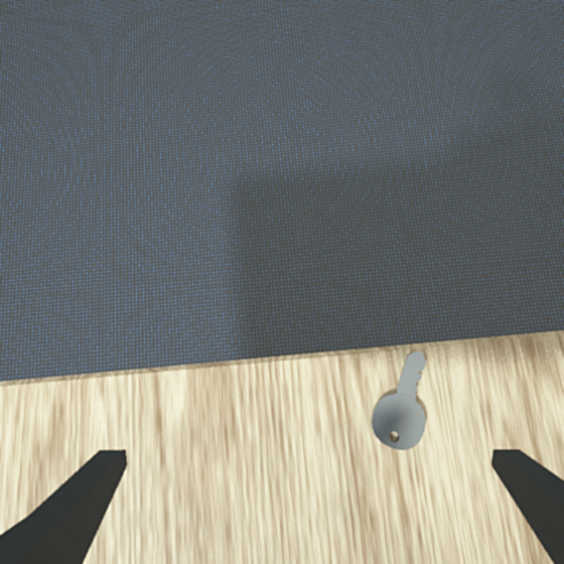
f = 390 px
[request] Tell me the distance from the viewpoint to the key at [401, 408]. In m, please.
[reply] 0.151 m
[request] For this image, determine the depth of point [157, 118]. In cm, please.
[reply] 120.6 cm
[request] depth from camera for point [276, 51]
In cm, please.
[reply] 124.6 cm
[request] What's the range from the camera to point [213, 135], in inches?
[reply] 46.9 in
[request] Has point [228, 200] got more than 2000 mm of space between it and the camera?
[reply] no
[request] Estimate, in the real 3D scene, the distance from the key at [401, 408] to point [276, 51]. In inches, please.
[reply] 53.1 in
